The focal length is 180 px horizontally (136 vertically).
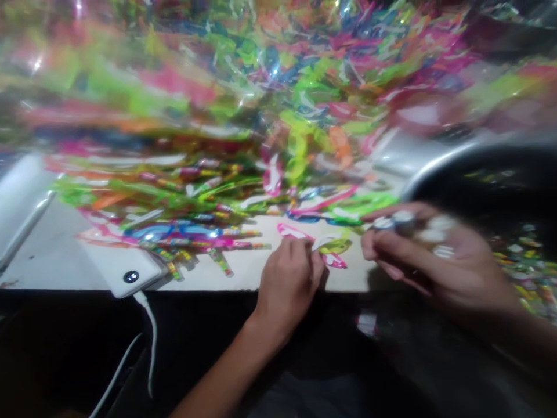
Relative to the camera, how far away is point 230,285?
282 millimetres

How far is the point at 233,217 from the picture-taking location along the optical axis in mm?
306

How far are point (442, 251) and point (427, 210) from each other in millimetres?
41

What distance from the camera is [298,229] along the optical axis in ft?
1.046

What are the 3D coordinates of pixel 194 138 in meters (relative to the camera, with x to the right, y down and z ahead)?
(-0.111, -0.124, 0.246)

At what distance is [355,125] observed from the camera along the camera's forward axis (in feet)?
1.398

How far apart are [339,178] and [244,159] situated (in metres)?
0.176

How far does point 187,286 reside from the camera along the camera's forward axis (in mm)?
279

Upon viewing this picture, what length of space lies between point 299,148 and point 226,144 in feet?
0.388

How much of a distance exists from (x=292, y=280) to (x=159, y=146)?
0.284 meters

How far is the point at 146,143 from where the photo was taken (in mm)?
239

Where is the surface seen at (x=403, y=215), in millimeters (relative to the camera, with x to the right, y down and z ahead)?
(96, 6, 140)

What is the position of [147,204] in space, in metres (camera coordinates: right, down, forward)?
(-0.182, -0.009, 0.257)

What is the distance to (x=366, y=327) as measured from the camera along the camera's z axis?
0.549 m

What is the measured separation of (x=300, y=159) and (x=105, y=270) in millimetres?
360

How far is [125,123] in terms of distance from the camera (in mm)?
219

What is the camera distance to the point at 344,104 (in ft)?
1.473
